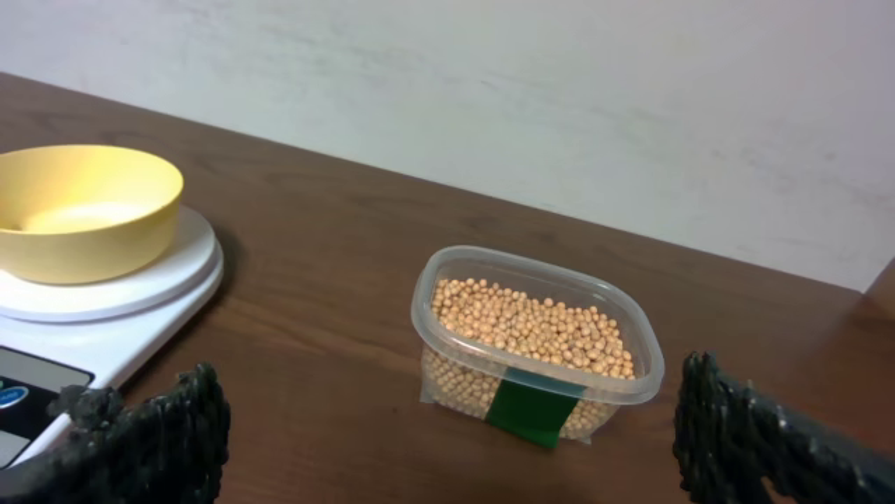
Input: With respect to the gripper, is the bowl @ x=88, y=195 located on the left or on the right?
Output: Going by the photo, left.
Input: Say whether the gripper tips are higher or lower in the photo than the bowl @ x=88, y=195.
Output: The gripper tips are lower in the photo.
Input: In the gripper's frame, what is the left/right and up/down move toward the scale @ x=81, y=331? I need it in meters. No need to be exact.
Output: Shift 0.22 m to the left and 0.09 m down.
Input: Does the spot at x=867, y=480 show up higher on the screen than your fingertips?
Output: No.
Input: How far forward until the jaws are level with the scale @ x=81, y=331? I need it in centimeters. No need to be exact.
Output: Looks like 15 cm.
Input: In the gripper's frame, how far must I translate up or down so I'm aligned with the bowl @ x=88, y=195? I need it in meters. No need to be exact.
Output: The TCP, moving up or down in the gripper's own frame to center on the bowl @ x=88, y=195, needs to go 0.03 m down.
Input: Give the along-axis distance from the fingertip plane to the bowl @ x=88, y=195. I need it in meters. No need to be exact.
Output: Roughly 0.24 m.
